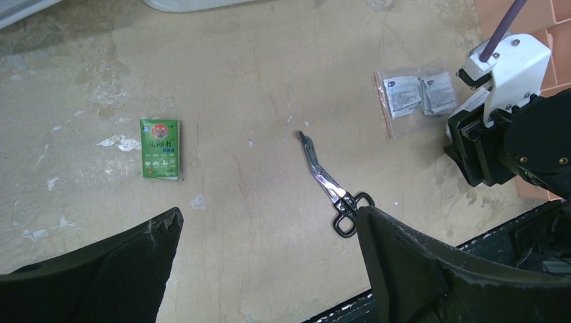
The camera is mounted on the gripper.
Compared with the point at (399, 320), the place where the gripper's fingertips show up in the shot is higher.
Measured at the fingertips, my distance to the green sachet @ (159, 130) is 7.2 inches.
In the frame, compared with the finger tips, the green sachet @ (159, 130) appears higher.
